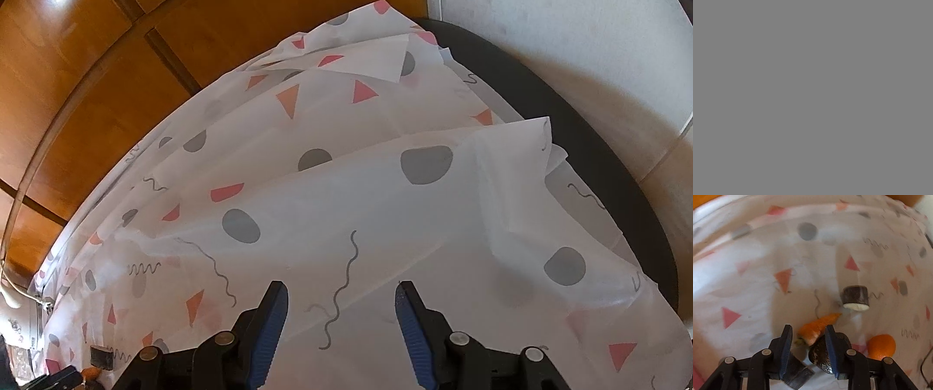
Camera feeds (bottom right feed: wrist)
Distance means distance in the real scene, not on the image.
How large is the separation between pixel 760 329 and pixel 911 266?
32.7 cm

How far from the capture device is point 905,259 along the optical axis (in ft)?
0.74

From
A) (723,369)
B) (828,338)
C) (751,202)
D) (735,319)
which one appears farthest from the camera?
(751,202)

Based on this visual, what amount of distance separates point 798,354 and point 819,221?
0.633ft

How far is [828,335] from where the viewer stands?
0.311 ft

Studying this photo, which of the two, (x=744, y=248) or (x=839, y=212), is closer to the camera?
(x=744, y=248)

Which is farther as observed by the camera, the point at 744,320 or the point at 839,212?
the point at 839,212

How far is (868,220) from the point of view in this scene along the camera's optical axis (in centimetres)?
20.6

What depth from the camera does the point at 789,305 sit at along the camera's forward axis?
14.4 centimetres

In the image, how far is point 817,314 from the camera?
149mm

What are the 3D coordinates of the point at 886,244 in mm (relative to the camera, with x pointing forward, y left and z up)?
(221, -159, 103)

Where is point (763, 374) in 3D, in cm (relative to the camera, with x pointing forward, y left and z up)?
(5.1, 2.5, -4.3)

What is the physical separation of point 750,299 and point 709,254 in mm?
85

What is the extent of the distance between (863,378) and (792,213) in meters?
0.20

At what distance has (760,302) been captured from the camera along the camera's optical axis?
0.14 m

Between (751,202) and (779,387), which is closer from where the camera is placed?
(779,387)

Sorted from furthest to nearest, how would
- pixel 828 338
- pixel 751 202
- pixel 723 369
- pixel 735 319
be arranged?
pixel 751 202 > pixel 735 319 > pixel 828 338 > pixel 723 369

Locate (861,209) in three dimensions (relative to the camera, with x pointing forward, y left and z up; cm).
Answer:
(19.7, -9.9, 16.8)

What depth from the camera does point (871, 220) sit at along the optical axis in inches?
8.16

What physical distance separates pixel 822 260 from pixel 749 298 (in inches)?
4.29

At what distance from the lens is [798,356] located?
128mm

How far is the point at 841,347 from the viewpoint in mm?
79

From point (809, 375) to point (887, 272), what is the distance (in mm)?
205
